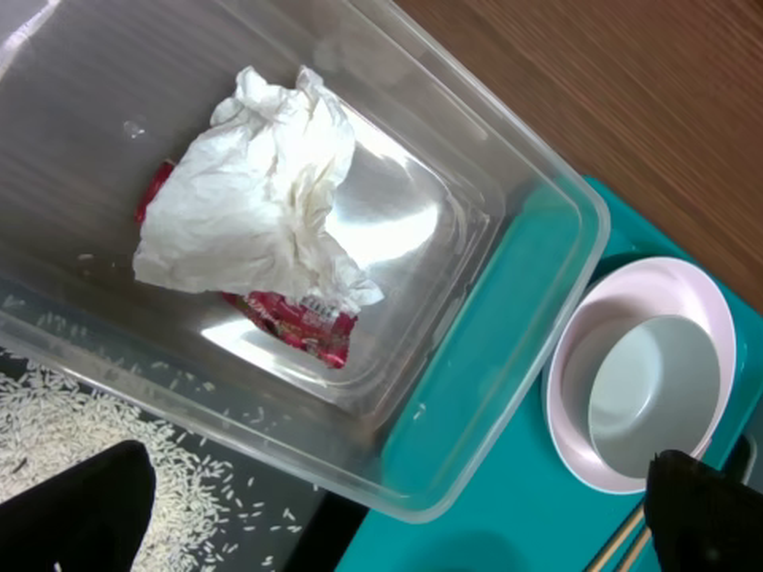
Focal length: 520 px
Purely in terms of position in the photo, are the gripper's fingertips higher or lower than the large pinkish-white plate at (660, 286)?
lower

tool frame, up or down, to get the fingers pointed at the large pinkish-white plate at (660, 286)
down

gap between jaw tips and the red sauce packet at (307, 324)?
0.192 m

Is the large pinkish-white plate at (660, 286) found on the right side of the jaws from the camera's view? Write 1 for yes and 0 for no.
1

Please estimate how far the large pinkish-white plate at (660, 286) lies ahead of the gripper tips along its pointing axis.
0.287 m

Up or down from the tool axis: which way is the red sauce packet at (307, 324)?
down

